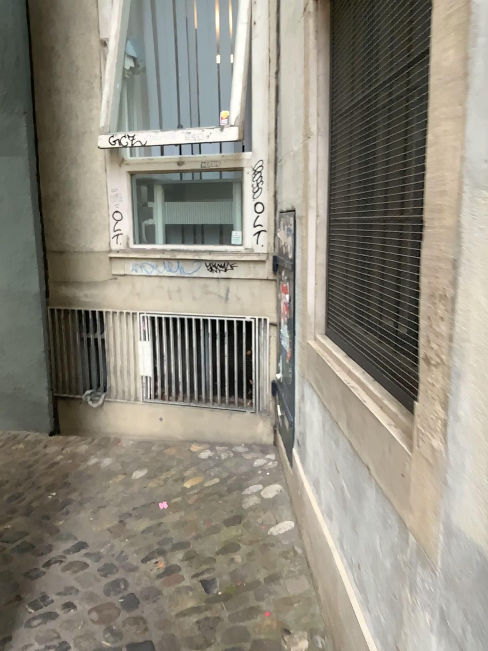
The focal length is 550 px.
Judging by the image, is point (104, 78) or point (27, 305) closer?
point (104, 78)

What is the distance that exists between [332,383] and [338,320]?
0.30m

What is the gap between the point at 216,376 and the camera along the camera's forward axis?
3.39 m

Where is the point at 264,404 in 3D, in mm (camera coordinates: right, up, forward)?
(131, -528, 3348)

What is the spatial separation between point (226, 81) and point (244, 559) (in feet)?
9.39

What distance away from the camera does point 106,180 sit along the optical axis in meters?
3.40

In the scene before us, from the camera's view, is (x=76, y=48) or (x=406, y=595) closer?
(x=406, y=595)

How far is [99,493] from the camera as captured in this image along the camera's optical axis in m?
2.93

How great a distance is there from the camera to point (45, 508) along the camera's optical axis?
111 inches

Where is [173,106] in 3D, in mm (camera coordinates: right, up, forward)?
(-473, 1427, 3680)

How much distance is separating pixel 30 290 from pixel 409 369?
305 centimetres

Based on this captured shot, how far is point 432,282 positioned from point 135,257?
8.76ft

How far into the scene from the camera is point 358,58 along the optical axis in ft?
5.45

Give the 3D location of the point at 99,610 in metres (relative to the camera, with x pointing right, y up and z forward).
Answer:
(-0.54, -1.09, 2.04)

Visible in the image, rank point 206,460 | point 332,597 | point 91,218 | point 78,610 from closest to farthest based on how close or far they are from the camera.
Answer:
point 332,597 → point 78,610 → point 206,460 → point 91,218

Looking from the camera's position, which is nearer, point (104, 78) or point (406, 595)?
point (406, 595)

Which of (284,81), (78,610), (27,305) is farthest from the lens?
(27,305)

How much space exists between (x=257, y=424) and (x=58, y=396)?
1421 millimetres

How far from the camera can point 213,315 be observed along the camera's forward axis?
3305 millimetres

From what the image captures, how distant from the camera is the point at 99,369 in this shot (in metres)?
3.65

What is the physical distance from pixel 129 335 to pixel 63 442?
0.87 meters

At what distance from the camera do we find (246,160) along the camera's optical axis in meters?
3.07

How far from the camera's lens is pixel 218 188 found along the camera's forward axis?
3287mm
